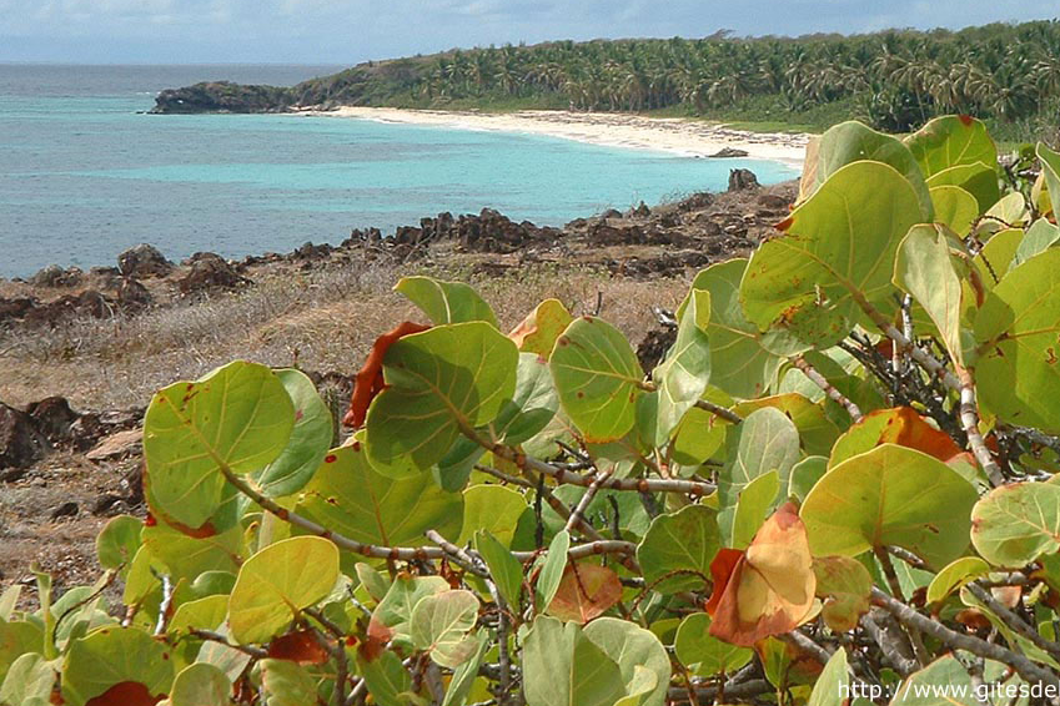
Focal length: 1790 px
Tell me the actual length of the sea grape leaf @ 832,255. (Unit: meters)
0.17 m
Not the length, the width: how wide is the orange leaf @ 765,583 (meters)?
0.09 m
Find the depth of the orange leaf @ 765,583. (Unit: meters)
1.49 m
